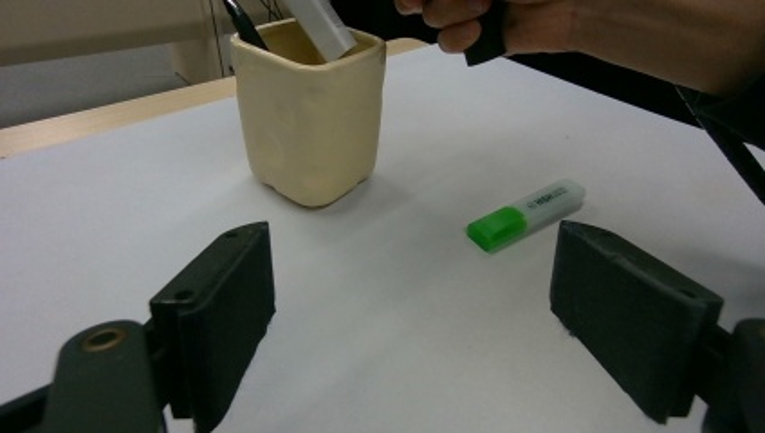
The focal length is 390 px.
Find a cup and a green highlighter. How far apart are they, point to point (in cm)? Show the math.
Cup: pixel (309, 100), depth ≈ 24.5 cm
Green highlighter: pixel (513, 221), depth ≈ 29.5 cm
Gap across the image ≈ 16.3 cm
Depth gap = 29.5 − 24.5 = 5.0 cm
Total distance = √(gap across the image² + depth gap²) = √(16.3² + 5.0²) = 17.0 cm
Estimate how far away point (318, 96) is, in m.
0.244
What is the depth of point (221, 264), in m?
0.075
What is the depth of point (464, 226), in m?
0.309
